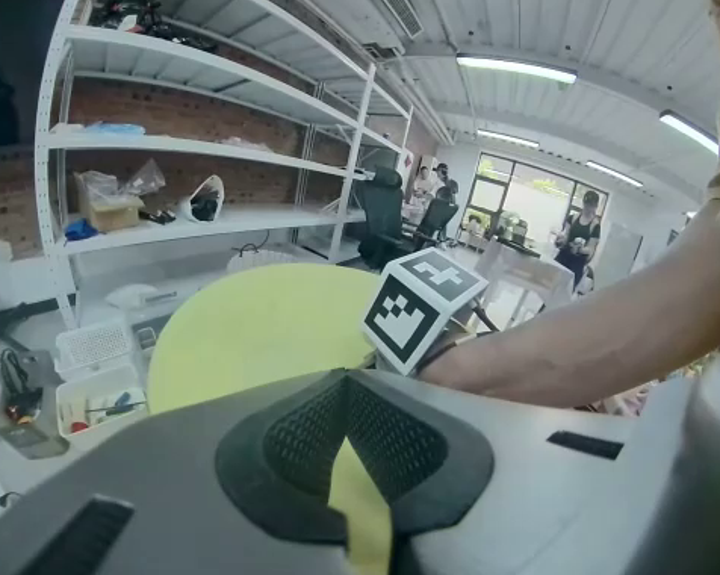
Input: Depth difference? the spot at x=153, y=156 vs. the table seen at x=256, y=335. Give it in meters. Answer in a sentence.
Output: The spot at x=153, y=156 sits 0.67 metres further back.
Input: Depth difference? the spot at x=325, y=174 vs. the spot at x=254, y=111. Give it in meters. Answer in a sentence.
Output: The spot at x=325, y=174 sits 0.99 metres further back.
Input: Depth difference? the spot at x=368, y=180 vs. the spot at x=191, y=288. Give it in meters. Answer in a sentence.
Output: The spot at x=368, y=180 sits 0.49 metres further back.
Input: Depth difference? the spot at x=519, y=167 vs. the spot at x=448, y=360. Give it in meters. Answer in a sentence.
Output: The spot at x=519, y=167 sits 4.49 metres further back.
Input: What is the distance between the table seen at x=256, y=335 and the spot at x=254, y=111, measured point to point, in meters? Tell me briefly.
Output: About 2.00 metres, straight-line.
